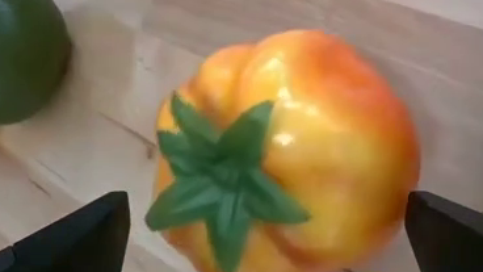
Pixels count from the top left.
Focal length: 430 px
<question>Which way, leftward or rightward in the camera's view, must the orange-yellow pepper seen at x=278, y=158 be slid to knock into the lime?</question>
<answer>leftward</answer>
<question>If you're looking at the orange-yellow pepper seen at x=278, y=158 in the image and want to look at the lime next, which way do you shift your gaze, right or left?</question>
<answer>left</answer>
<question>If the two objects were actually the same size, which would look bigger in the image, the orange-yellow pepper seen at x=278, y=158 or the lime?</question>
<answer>the orange-yellow pepper</answer>
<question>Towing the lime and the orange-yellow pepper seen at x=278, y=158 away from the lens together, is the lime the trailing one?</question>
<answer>no</answer>
